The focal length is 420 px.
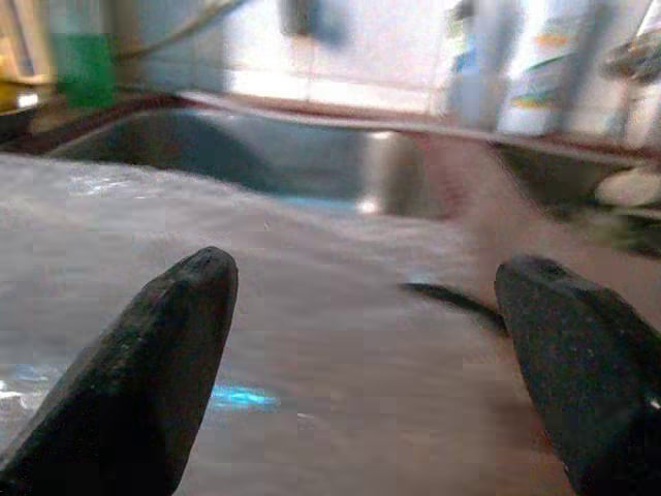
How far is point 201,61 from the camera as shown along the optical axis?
0.653 meters

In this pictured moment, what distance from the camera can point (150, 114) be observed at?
0.587m

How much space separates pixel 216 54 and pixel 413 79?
304 mm

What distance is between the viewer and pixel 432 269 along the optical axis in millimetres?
241

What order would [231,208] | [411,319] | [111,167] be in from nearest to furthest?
[411,319]
[231,208]
[111,167]

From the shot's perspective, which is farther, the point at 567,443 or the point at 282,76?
the point at 282,76

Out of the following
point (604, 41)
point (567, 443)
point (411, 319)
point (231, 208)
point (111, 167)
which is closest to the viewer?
point (567, 443)

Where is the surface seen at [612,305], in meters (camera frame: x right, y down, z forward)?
(0.048, 0.011, 0.071)

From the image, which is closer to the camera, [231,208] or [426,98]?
[231,208]

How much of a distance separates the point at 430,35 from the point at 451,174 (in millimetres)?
282

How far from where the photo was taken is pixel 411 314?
0.204m

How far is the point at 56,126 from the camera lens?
1.469 ft

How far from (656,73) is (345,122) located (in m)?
0.396

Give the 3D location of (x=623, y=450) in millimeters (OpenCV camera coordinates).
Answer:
(43, 30, 61)

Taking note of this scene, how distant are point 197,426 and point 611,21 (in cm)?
71.4

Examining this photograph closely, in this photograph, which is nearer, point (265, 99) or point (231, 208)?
point (231, 208)

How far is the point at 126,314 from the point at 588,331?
0.247ft

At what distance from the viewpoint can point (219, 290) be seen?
90 mm

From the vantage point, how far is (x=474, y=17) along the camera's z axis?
0.488 metres

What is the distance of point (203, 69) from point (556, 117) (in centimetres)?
54.6

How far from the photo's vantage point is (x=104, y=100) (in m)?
0.531

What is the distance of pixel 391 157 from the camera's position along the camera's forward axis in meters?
0.579

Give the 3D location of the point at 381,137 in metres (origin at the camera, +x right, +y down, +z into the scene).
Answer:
(0.074, -0.145, 0.581)
